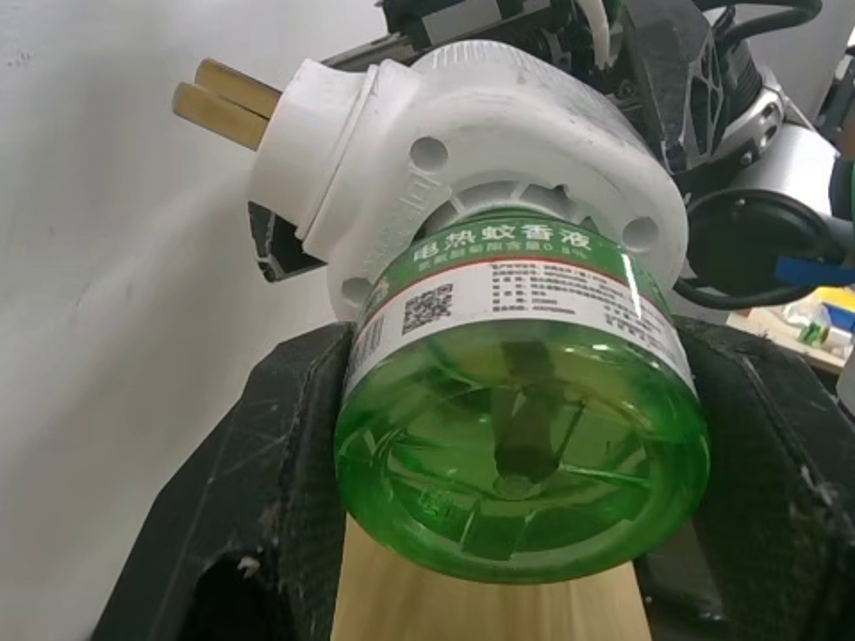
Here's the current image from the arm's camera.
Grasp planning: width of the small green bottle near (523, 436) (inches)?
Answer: Roughly 1.5 in.
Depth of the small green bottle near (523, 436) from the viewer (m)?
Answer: I'd estimate 0.078 m.
